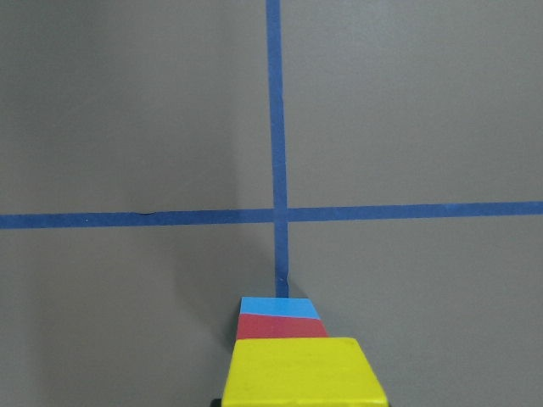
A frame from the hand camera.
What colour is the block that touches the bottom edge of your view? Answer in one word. Yellow
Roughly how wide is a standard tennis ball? A standard tennis ball is about 6.7 centimetres wide.
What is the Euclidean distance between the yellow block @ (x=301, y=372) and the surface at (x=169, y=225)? 16.9 cm
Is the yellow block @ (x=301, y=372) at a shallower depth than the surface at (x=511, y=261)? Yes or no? yes
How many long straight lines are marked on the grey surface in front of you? There are two long straight lines, crossing each other.
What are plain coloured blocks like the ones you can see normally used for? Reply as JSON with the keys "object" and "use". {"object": "coloured blocks", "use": "stacking and building"}
